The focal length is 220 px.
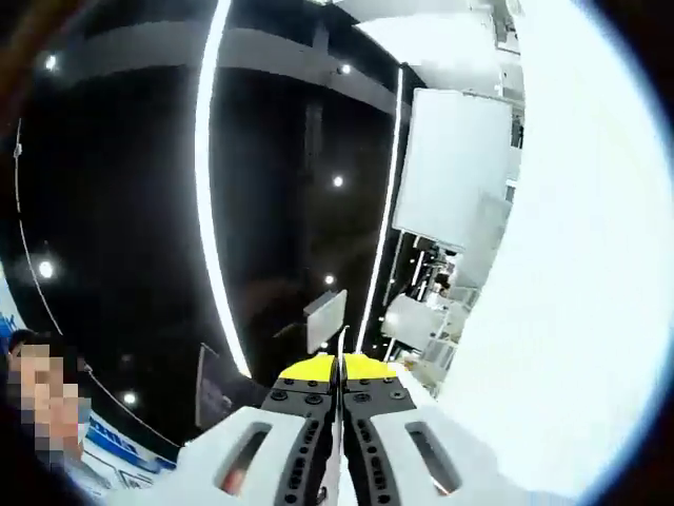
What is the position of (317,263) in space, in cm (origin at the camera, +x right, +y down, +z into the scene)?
(-30.8, 10.7, 336.2)

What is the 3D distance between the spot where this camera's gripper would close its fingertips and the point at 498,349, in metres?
0.440

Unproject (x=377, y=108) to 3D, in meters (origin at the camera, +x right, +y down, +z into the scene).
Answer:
(0.694, -2.581, 3.206)

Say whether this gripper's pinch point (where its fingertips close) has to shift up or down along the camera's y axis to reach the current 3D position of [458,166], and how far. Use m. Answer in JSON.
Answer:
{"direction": "up", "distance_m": 0.546}

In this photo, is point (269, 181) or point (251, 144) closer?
point (251, 144)

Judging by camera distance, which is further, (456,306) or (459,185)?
(456,306)

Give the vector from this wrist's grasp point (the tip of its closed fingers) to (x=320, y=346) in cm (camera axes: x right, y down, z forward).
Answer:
(-31.9, 157.0, 362.7)

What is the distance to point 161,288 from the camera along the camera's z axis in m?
1.639

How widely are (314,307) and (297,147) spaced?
2350 mm

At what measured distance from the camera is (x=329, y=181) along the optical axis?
3.004 m

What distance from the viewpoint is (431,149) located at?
107.1cm

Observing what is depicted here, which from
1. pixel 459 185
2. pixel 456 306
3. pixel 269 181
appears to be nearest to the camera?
pixel 459 185

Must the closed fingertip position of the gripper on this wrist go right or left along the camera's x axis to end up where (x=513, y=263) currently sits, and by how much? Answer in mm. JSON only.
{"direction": "right", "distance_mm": 519}

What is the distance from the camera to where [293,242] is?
113.36 inches

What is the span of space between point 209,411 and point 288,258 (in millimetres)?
2291

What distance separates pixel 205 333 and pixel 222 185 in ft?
5.552

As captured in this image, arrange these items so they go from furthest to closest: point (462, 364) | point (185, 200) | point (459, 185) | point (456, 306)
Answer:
point (456, 306) → point (185, 200) → point (459, 185) → point (462, 364)

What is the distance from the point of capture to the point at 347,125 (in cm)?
286.6

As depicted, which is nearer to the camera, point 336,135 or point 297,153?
point 297,153

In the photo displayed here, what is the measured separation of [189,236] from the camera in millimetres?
1763

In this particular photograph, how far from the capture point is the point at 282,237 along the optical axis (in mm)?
2717

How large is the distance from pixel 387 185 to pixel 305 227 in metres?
2.095

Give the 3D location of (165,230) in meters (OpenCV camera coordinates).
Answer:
(-1.553, -0.232, 1.553)

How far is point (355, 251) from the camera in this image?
4050 mm

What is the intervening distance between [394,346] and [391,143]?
5888mm

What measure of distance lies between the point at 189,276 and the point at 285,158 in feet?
5.526

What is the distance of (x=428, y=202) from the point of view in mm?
1162
